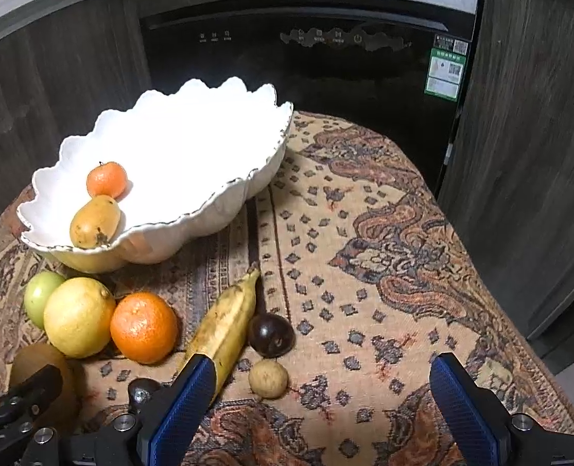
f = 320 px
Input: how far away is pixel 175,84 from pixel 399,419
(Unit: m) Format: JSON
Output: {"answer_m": 0.653}
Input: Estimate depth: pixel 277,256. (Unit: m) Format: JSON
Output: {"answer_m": 0.240}
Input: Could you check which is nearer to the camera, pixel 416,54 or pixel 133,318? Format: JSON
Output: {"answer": "pixel 133,318"}
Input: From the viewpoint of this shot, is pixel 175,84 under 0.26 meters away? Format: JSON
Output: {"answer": false}
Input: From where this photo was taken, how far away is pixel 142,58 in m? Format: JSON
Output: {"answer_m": 0.552}
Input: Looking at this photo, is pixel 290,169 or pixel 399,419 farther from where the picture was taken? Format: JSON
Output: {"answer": "pixel 290,169"}
